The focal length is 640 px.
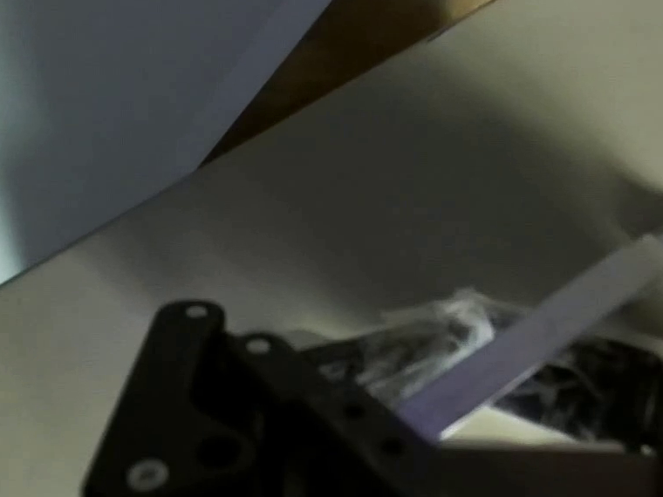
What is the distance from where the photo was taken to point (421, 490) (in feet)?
0.25

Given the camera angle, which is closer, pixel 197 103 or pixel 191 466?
pixel 191 466

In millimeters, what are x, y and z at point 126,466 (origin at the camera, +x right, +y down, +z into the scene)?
(-28, 29, 86)

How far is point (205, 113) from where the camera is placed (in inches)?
14.67

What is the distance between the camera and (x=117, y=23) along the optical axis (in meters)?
0.40

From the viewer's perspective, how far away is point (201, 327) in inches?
4.83

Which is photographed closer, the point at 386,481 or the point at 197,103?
the point at 386,481

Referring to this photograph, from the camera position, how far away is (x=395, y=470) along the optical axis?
80mm

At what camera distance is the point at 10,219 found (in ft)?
1.45

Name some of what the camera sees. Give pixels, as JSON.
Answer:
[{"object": "metal drawer handle", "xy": [561, 311]}]

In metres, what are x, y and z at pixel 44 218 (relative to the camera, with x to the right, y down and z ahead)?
(-0.192, -0.020, 0.426)

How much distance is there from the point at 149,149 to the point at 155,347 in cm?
29.7

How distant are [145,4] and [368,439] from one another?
37.4 cm

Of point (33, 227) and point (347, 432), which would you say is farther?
point (33, 227)

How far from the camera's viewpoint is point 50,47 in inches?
16.99

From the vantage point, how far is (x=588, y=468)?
0.300ft

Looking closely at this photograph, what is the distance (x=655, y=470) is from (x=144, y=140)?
0.35 metres

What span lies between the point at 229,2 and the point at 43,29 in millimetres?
158
